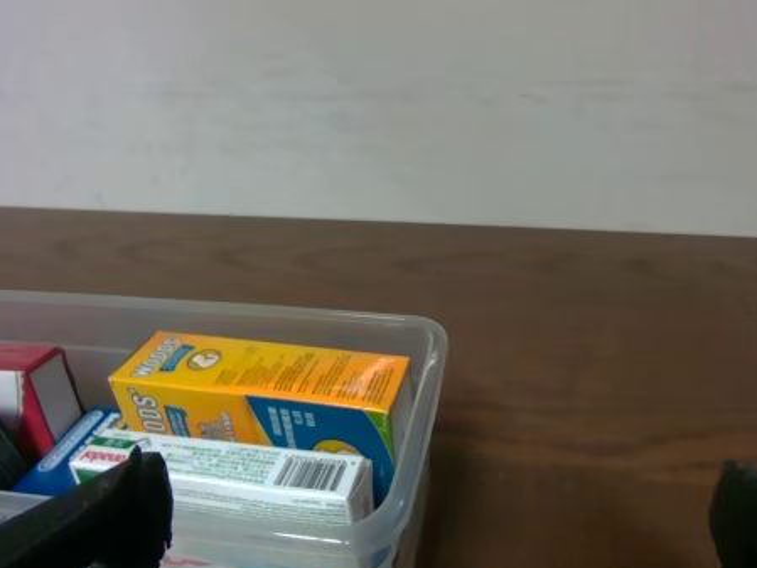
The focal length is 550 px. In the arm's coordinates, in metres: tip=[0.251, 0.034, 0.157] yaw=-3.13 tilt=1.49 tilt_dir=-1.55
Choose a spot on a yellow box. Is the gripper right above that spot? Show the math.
Yellow box: at (258, 396)
Going straight down, the gripper lands: below the picture
Error right in the picture ~ -0.086 m
Error up in the picture ~ 0.123 m
Picture right, in the arm's axes = (cos(yaw), sin(yaw)) = (cos(-3.13), sin(-3.13)) = (-1.000, -0.012)
Picture up, in the arm's axes = (-sin(yaw), cos(yaw)) = (0.012, -1.000)
Move = error right * picture right + error up * picture up = -0.086 * (-1.000, -0.012) + 0.123 * (0.012, -1.000) = (0.087, -0.122) m
New position = tip + move = (0.251, 0.034) + (0.087, -0.122) = (0.338, -0.088) m
Distance to move = sqrt(0.087**2 + (-0.122)**2) = 0.150 m
Lined up (within 0.02 m)? 0.150 >= 0.02, so no
